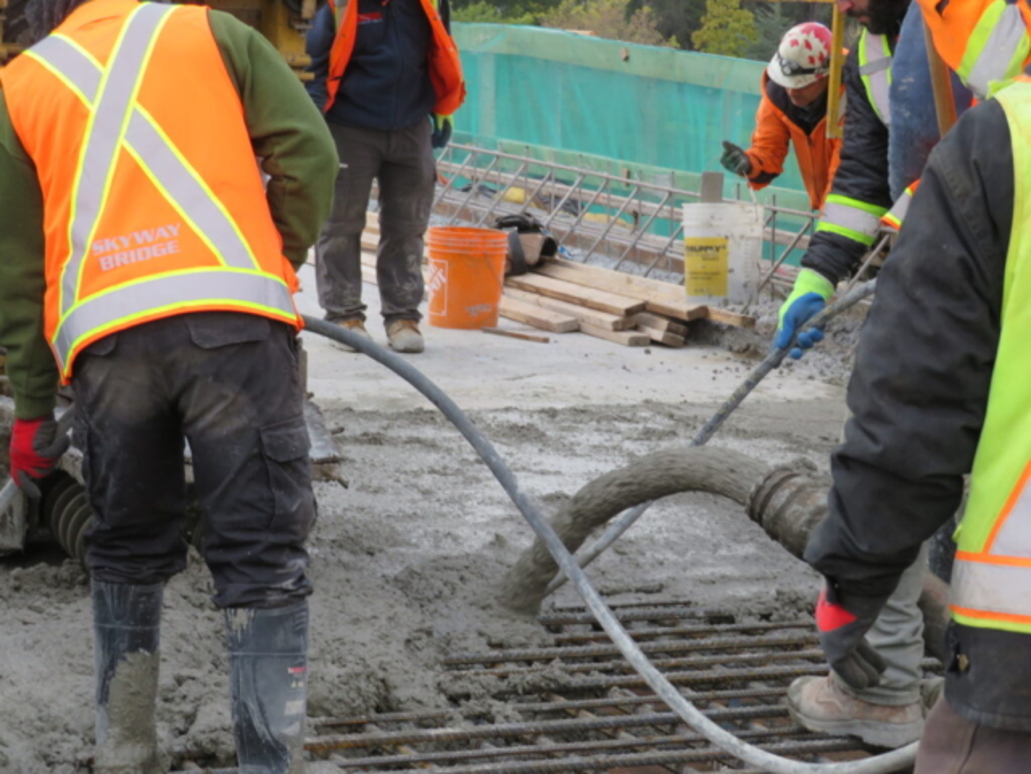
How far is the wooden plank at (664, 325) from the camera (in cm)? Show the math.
Edges: (633, 316), (688, 329)
Actual span ≈ 34.1 cm
Span in pixels = √((688 - 633)² + (329 - 316)²) = 57 px
Focal length ≈ 2610 px
Depth = focal length × actual span / span in pixels = 2610 × 34.1 / 57 = 1561.4 cm
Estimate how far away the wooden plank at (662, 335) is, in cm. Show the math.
Edges: (638, 329), (684, 343)
Actual span ≈ 28.9 cm
Span in pixels = √((684 - 638)² + (343 - 329)²) = 48 px
Depth = focal length × actual span / span in pixels = 2610 × 28.9 / 48 = 1571.4 cm
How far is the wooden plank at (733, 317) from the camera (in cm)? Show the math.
Edges: (707, 313), (755, 323)
Actual span ≈ 28.9 cm
Span in pixels = √((755 - 707)² + (323 - 313)²) = 49 px
Depth = focal length × actual span / span in pixels = 2610 × 28.9 / 49 = 1539.4 cm
